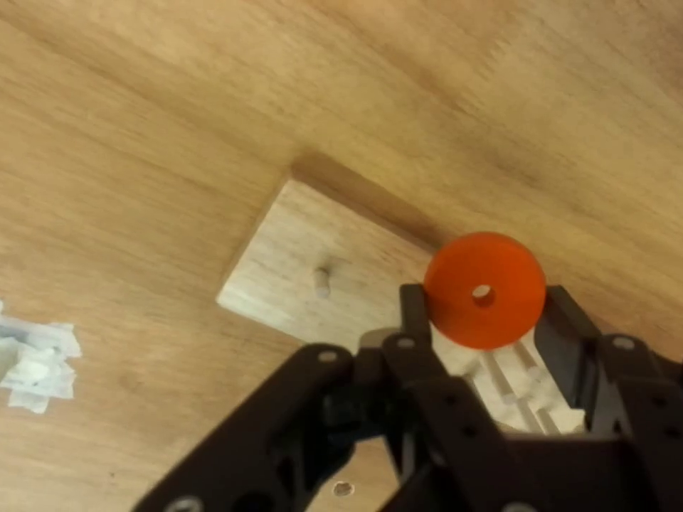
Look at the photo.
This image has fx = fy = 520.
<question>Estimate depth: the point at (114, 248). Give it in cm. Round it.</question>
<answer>19 cm</answer>
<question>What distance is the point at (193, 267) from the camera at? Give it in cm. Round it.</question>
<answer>19 cm</answer>
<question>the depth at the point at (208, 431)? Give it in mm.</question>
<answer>228 mm</answer>
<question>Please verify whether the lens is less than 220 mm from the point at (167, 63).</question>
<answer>yes</answer>
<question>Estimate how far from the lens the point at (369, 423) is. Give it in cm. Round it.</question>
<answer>12 cm</answer>
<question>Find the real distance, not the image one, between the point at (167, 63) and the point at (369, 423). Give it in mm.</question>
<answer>119 mm</answer>
